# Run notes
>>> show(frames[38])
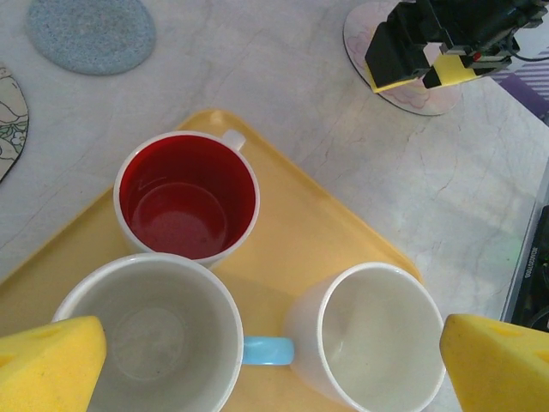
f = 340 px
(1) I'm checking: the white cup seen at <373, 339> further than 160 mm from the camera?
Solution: yes
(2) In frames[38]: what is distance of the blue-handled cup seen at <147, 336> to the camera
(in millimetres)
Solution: Estimated at 231 mm.
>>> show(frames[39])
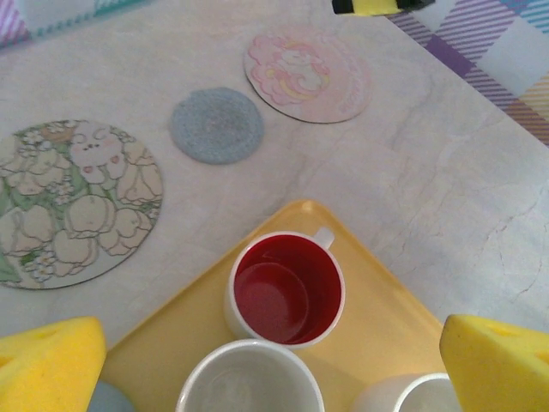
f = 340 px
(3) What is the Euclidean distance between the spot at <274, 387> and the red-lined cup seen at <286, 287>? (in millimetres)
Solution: Somewhere around 86 mm.
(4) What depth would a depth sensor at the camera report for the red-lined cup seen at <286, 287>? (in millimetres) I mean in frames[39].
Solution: About 313 mm.
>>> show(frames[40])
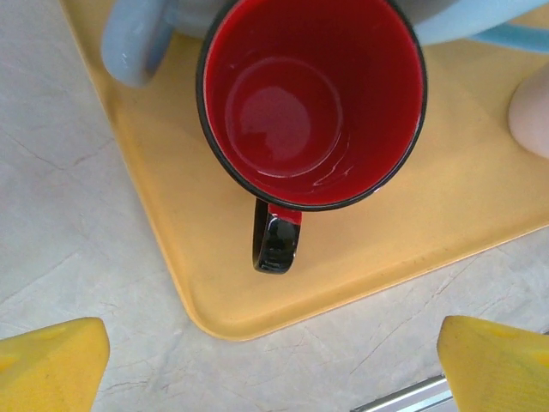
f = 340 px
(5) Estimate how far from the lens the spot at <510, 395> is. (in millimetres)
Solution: 67 mm from the camera.
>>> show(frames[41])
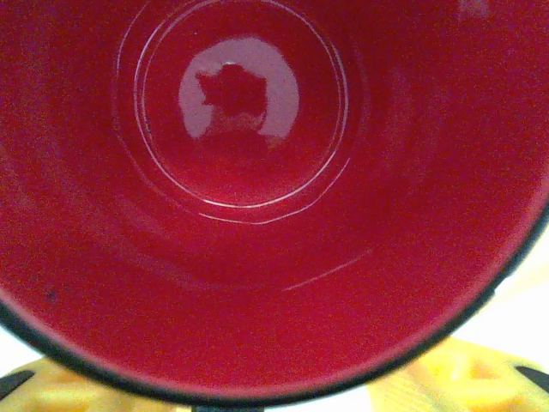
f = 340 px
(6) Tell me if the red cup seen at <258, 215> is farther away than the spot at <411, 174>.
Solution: yes
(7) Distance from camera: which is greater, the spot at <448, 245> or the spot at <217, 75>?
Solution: Looks like the spot at <217, 75>.
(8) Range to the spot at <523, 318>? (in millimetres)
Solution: I'd say 174 mm.
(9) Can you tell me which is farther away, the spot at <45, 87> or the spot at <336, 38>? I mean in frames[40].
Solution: The spot at <45, 87> is the farther one.
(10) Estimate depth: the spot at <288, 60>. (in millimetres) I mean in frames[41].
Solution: Estimated at 123 mm.
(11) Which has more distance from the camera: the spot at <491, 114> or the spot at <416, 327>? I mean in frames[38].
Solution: The spot at <491, 114> is further.
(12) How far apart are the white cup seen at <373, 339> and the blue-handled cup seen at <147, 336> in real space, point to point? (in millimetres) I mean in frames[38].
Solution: ~162 mm
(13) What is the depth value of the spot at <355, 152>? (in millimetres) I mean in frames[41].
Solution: I'd say 118 mm.
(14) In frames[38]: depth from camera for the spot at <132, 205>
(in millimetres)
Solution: The depth is 236 mm.
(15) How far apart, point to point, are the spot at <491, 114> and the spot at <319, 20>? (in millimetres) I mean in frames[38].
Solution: Somewhere around 267 mm.
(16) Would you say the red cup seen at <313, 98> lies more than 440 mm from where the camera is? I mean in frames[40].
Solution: no
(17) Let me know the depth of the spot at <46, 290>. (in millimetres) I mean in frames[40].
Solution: Roughly 208 mm from the viewpoint.
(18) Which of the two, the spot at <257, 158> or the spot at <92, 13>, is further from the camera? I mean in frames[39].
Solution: The spot at <92, 13>, by depth.
